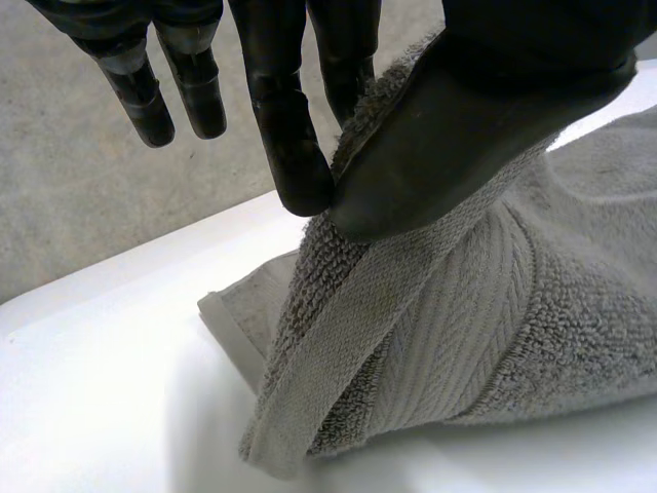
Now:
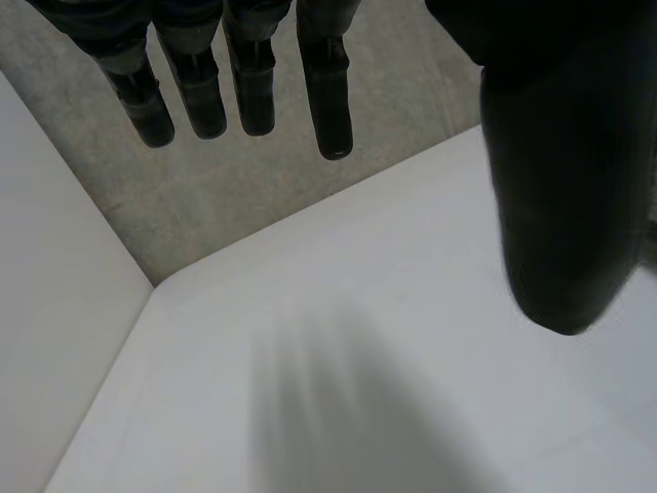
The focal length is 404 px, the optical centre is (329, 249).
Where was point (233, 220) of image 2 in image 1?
[92, 239]
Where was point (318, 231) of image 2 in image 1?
[186, 253]
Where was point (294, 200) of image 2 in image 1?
[164, 221]
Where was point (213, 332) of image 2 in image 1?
[50, 360]
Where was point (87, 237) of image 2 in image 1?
out of view
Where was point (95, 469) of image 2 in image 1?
out of view
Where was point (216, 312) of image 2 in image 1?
[57, 339]
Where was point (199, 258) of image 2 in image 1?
[48, 281]
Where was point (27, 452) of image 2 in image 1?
out of view
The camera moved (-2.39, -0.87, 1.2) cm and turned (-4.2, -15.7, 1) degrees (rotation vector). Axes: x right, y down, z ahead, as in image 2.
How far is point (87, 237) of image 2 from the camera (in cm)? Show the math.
Same point in image 1: out of view, so can't triangulate
Depth ≈ 54.8 cm
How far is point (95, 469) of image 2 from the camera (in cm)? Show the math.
Same point in image 1: out of view, so can't triangulate
Depth ≈ 28.9 cm
